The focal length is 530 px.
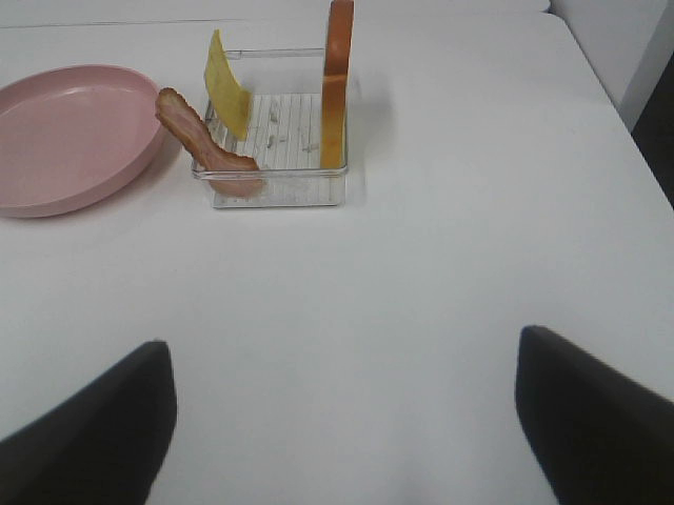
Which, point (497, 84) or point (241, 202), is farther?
point (497, 84)

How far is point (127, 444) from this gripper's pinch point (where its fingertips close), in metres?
0.046

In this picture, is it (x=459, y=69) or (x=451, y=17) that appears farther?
(x=451, y=17)

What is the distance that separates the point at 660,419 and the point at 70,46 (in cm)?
74.4

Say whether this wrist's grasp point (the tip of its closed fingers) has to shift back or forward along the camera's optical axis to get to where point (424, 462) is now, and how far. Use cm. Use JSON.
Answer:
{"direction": "forward", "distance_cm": 20.9}

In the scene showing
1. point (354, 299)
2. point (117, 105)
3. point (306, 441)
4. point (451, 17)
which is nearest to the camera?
point (306, 441)

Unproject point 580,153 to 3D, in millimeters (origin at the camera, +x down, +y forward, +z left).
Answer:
(-77, 508, -234)

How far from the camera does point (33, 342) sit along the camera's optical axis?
0.396 m

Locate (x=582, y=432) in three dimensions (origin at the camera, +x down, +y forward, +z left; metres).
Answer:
(0.035, 0.093, -0.043)

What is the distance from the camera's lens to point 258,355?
1.253 ft

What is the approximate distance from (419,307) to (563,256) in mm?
130

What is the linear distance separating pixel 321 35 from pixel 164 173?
28.5cm

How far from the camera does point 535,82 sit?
1.914ft

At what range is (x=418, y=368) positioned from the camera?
14.57 inches

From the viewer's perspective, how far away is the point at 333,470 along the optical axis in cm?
32.9

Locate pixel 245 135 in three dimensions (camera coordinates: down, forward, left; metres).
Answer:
(-0.101, 0.543, 0.094)

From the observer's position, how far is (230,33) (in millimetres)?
674

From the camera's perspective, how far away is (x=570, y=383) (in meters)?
0.096

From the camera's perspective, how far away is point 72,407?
8.8cm

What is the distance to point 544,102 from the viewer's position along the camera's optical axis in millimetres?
561

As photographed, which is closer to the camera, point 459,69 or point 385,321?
point 385,321

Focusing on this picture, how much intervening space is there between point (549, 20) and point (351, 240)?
43.1 cm

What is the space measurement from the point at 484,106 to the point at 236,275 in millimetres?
319

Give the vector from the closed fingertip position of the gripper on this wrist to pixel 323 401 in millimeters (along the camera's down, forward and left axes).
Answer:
(83, 237, 9)

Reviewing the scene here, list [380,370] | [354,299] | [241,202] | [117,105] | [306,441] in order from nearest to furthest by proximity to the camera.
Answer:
[306,441] → [380,370] → [354,299] → [241,202] → [117,105]

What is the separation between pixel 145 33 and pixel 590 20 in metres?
0.536

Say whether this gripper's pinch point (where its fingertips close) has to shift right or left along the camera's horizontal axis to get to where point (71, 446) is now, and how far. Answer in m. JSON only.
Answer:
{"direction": "left", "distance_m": 0.039}
